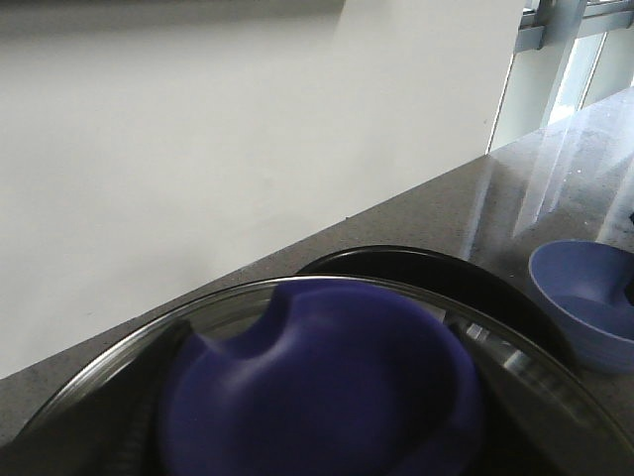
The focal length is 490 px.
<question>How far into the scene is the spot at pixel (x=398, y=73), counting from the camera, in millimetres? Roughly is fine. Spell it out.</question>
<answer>Five hundred ninety-five millimetres</answer>
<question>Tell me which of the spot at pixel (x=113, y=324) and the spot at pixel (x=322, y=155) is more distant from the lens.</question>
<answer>The spot at pixel (x=322, y=155)</answer>
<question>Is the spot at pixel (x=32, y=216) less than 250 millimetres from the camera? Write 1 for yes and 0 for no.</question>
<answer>0</answer>
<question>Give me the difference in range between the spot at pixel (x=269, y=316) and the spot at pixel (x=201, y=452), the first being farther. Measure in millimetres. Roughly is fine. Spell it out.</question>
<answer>Twenty-four millimetres</answer>
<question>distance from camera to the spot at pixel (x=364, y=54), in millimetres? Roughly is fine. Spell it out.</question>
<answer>Five hundred thirty-seven millimetres</answer>
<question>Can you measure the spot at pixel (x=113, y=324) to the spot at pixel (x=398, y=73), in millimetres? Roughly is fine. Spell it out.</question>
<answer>Four hundred twenty-one millimetres</answer>
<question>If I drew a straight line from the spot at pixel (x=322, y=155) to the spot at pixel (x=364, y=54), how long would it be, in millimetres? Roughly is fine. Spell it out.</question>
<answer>One hundred nineteen millimetres</answer>
